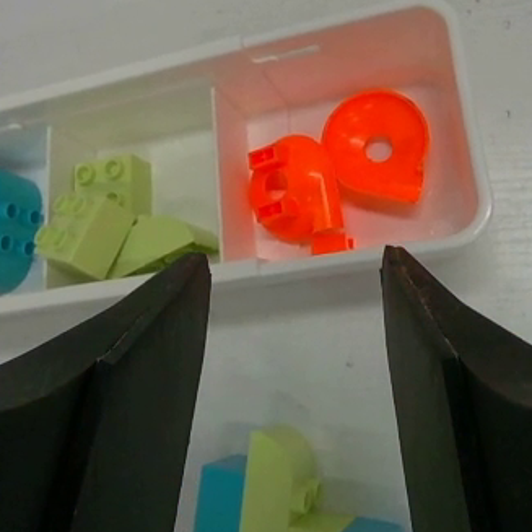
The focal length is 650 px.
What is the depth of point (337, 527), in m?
0.237
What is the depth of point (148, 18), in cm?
35.8
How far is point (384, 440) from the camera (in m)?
0.265
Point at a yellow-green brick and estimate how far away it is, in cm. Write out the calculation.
Position in the image: (80, 239)
Edges: (64, 269), (101, 196)
Span in the image = sqrt((101 - 64)**2 + (269 - 196)**2) = 82 px
Physical span ~ 3.3 cm
Distance = focal length * physical span / span in the image = 650 * 3.3 / 82 = 26.2 cm
